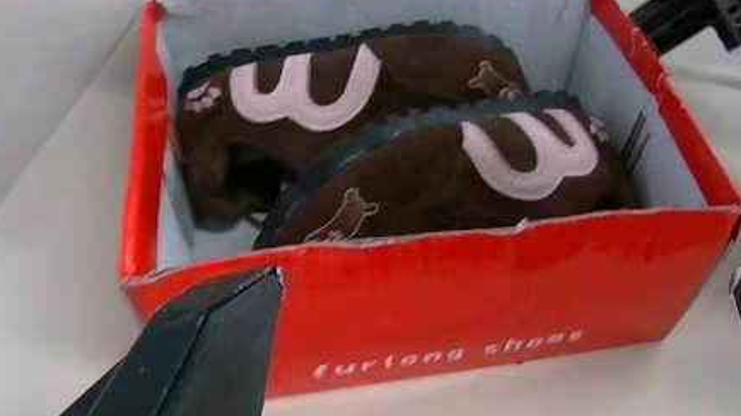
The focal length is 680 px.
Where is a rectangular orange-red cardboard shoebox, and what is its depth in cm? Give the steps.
Pixel: (443, 302)
Edge pixels: (130, 170), (717, 160)
Size in the image = √((717 - 130)² + (170 - 160)²) = 587 px
Actual size ≈ 18.9 cm
Distance = focal length · actual size / size in the image = 680 · 18.9 / 587 = 21.9 cm
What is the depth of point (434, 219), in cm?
23.2
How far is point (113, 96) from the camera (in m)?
0.334
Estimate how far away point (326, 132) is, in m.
0.250
